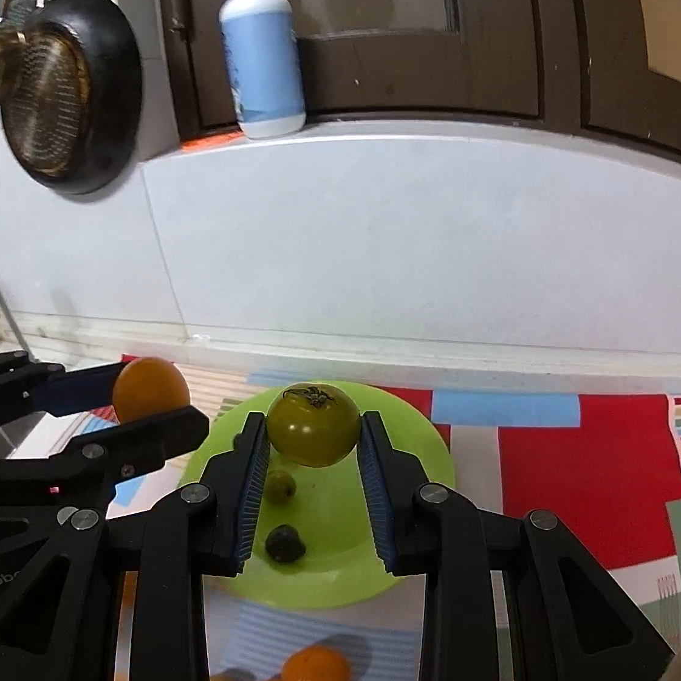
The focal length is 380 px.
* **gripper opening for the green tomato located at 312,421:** 3 centimetres.
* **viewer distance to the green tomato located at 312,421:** 10 centimetres.
